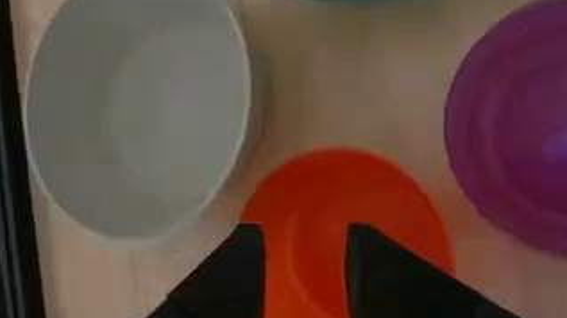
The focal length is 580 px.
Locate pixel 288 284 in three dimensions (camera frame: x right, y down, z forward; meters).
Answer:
(0.003, 0.076, 0.350)

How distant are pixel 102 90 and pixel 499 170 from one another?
0.889 ft

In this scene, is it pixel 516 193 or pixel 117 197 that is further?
pixel 117 197

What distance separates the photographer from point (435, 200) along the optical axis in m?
0.325

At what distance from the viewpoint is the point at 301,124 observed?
36.1 centimetres

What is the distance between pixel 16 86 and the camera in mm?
464

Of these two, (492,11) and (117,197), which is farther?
(117,197)

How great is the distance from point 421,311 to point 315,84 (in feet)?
0.959

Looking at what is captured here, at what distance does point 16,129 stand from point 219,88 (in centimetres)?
18.7

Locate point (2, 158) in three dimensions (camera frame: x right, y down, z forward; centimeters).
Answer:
(-22.3, -0.1, 44.9)

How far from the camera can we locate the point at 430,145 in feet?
1.077

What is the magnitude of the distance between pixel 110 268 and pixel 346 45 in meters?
0.233

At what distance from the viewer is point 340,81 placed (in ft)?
1.152

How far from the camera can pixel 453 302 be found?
7.4 cm

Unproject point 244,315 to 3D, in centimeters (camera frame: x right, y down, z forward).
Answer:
(-0.5, 1.9, 7.0)

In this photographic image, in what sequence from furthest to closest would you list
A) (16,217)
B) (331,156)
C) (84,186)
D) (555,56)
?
(16,217), (84,186), (331,156), (555,56)

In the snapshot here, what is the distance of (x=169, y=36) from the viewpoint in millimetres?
404

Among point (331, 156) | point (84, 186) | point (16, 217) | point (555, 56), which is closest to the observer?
point (555, 56)

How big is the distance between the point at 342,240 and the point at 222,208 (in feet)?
0.284

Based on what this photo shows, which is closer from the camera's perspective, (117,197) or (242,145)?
(242,145)

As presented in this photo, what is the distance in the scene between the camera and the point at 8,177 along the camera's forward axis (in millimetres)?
446

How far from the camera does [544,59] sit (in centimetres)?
29.1

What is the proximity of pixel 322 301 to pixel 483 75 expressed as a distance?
15.7 centimetres
